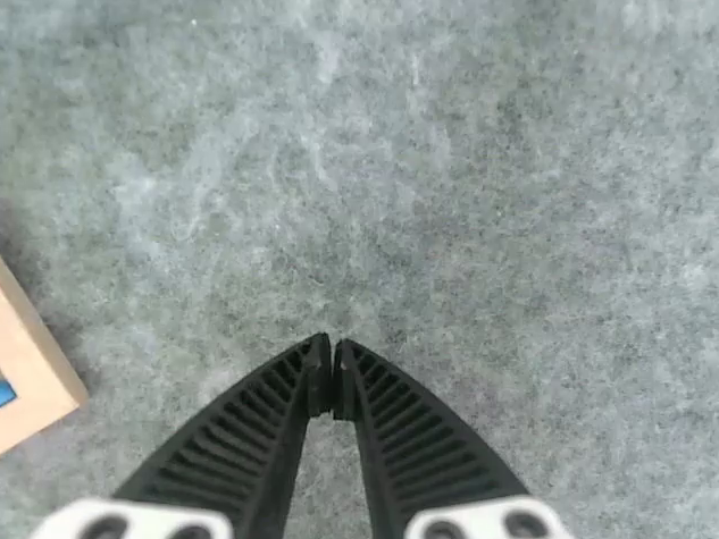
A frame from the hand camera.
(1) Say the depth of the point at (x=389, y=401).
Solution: 0.11 m
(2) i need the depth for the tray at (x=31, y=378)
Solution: 0.12 m
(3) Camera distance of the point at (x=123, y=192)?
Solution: 0.13 m
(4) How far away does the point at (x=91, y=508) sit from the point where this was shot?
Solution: 0.07 m
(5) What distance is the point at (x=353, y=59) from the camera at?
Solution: 0.13 m
